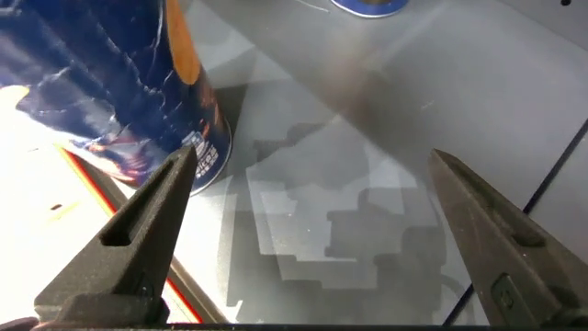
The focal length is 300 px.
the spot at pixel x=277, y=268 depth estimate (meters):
0.159
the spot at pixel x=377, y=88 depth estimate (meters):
0.205
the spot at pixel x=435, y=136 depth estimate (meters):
0.194
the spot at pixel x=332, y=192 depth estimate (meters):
0.178
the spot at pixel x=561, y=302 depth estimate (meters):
0.062
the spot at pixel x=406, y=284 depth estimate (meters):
0.160
